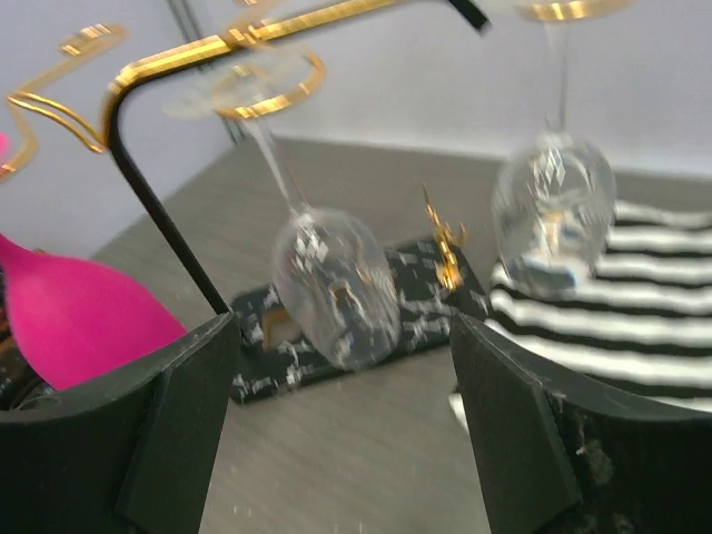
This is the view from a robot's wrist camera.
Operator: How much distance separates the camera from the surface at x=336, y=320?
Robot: Approximately 280 millimetres.
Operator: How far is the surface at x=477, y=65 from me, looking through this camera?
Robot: I'd estimate 565 millimetres.
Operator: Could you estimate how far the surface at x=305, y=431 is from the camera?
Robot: The depth is 379 millimetres.
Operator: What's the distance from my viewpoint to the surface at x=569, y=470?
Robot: Close to 71 millimetres.
